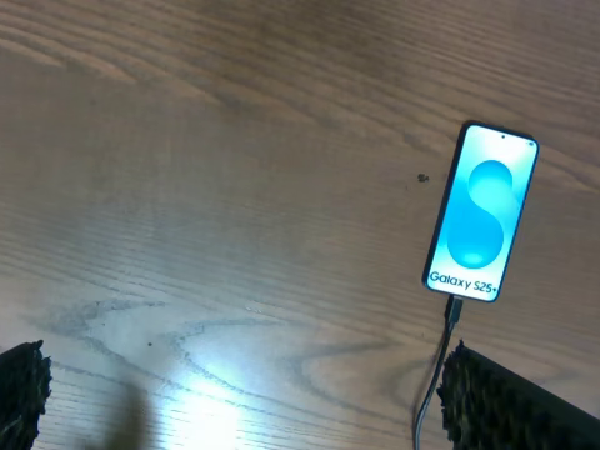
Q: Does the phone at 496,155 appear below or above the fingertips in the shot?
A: above
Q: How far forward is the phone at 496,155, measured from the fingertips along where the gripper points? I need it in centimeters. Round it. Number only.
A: 29
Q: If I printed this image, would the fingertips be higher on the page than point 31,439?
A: yes
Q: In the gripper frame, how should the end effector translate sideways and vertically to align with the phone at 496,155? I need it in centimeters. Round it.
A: 23 to the right, then 3 down
